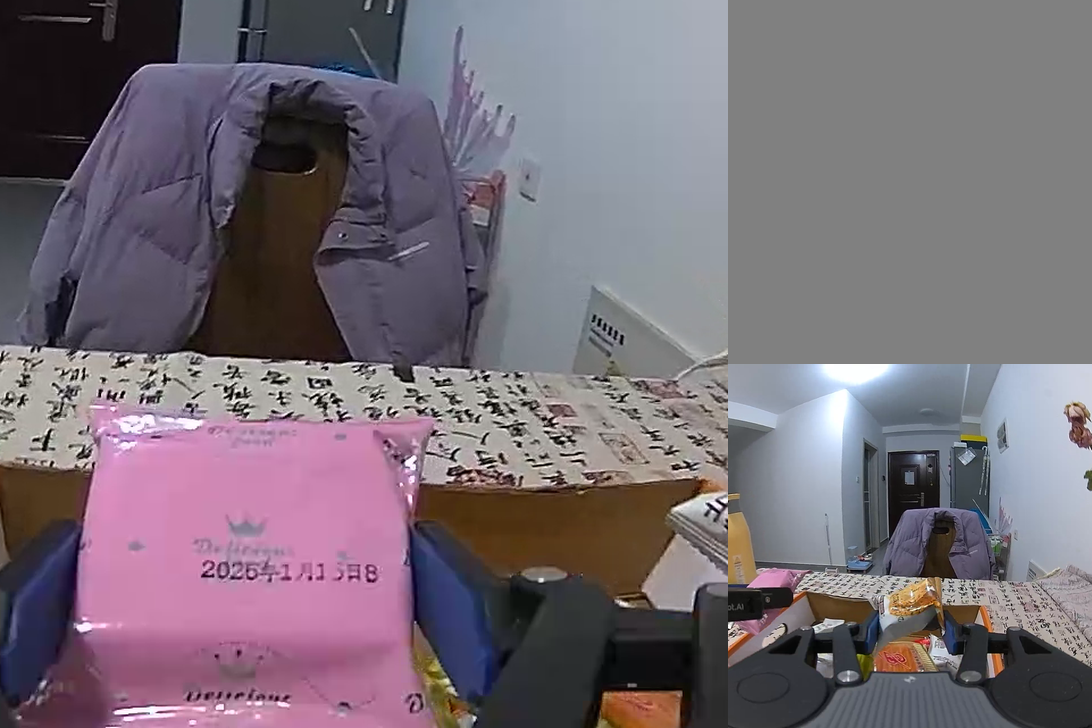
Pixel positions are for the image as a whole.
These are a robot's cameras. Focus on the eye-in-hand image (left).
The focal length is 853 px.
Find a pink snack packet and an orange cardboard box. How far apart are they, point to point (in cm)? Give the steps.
Pink snack packet: at (251, 551), depth ≈ 14.1 cm
Orange cardboard box: at (541, 523), depth ≈ 35.4 cm
Gap across the image ≈ 13.7 cm
Depth gap = 35.4 − 14.1 = 21.3 cm
Distance = √(gap across the image² + depth gap²) = √(13.7² + 21.3²) = 25.3 cm
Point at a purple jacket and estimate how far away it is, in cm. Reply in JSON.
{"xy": [152, 210], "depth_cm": 110.9}
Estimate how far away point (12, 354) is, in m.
0.590
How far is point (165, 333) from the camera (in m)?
1.150
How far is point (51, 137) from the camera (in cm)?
453.1
